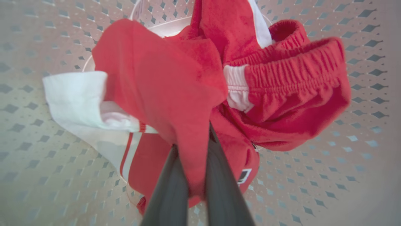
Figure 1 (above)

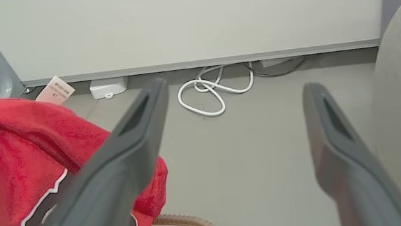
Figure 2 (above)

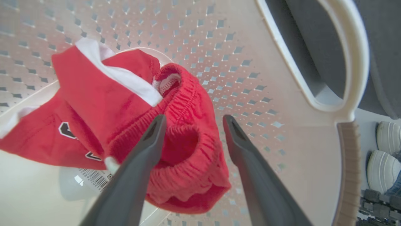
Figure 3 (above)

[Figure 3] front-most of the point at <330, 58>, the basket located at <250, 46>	the basket located at <250, 46>
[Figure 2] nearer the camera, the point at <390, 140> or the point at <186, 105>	the point at <390, 140>
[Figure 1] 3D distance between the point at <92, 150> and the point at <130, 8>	133 mm
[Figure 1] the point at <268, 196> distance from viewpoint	158 mm
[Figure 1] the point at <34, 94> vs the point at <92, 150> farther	the point at <92, 150>
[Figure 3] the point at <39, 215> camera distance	142 mm
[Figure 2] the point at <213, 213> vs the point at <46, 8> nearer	the point at <213, 213>
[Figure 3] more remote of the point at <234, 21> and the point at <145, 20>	the point at <145, 20>
